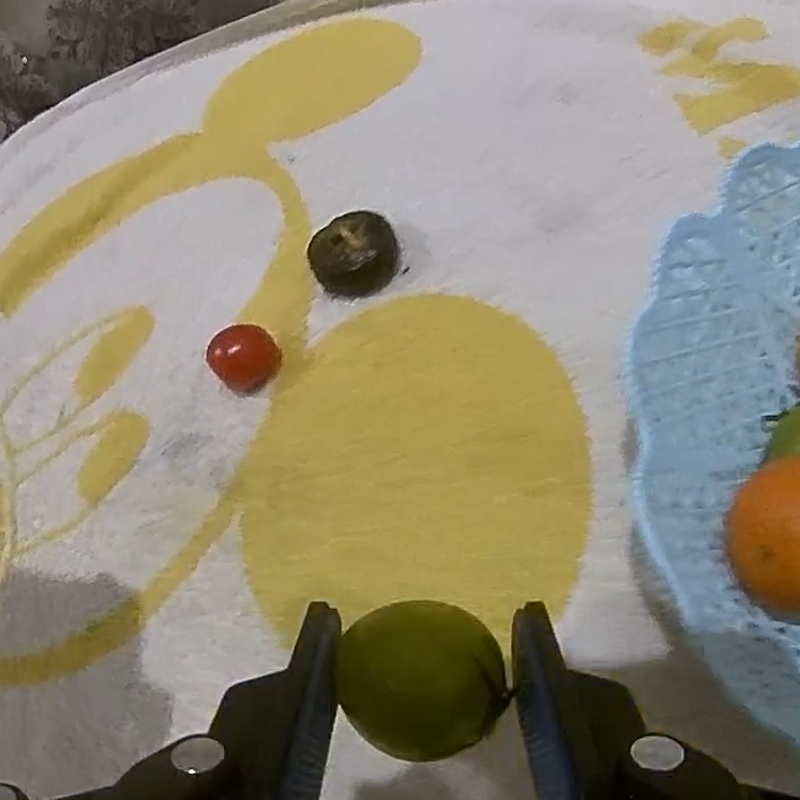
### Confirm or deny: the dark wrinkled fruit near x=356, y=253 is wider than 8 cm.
Nope.

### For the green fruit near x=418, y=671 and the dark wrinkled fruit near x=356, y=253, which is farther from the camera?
the dark wrinkled fruit

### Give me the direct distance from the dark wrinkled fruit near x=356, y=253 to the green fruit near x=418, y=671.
Roughly 20.1 cm.

